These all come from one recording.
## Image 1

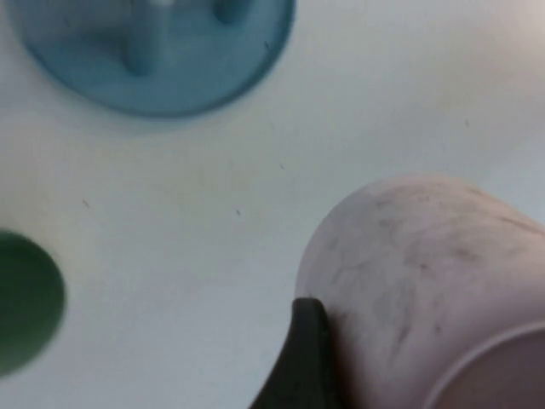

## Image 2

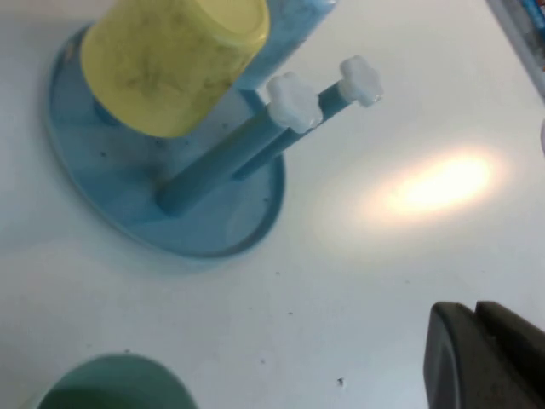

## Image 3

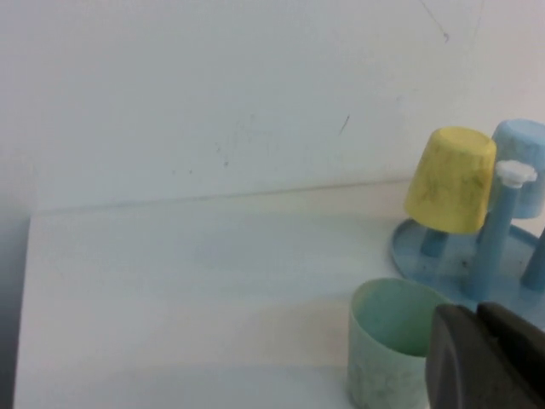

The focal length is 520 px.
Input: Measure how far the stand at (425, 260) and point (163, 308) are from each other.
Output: 27.1cm
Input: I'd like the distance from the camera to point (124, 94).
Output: 49.2cm
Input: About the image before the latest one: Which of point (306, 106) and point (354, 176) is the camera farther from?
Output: point (354, 176)
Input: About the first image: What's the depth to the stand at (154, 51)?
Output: 34.5cm
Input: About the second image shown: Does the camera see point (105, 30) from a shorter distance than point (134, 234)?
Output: yes
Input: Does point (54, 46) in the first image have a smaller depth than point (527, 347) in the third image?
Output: no
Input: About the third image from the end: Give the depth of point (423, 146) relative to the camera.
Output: 42.0cm
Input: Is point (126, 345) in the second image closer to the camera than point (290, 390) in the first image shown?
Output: no
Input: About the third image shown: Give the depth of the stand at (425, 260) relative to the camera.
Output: 53.7cm
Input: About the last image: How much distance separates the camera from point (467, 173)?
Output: 45.7cm
